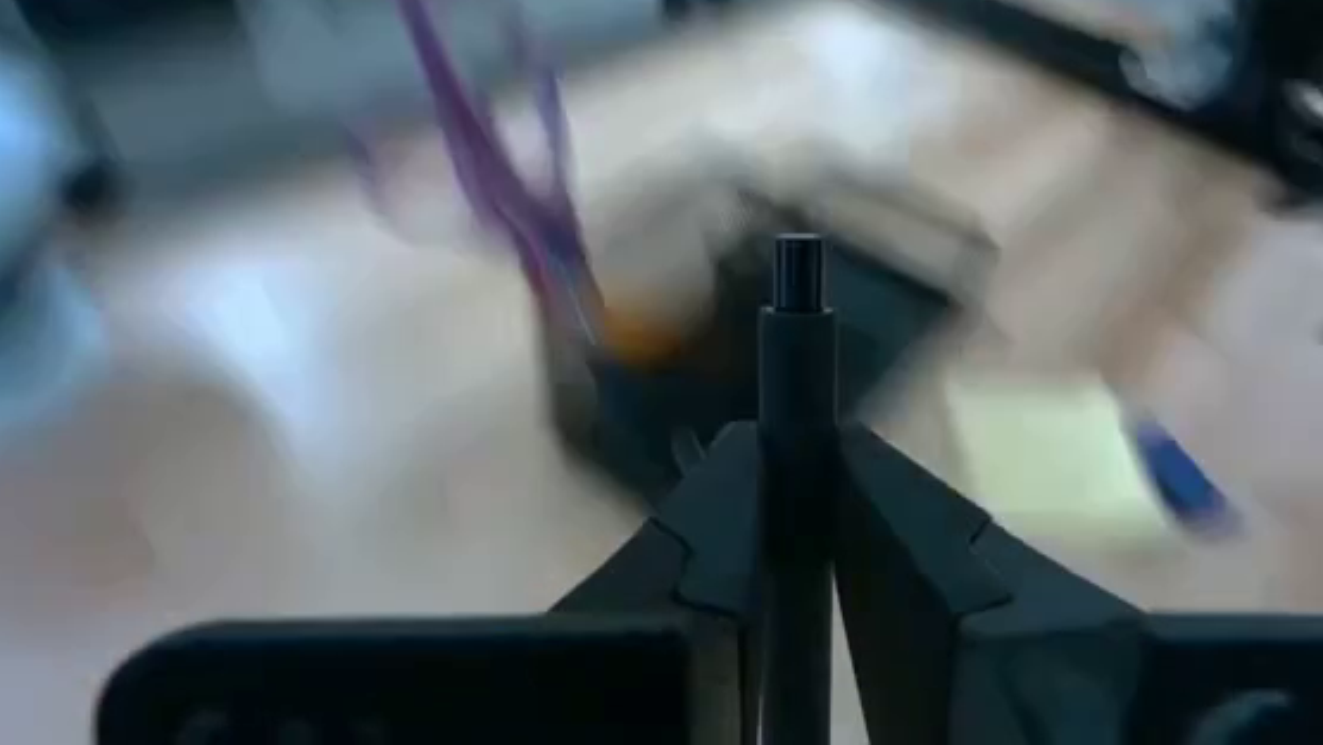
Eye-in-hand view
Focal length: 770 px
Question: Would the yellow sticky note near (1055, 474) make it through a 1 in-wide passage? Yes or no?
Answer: no

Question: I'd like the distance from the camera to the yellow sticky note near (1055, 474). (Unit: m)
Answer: Roughly 0.335 m from the viewpoint.

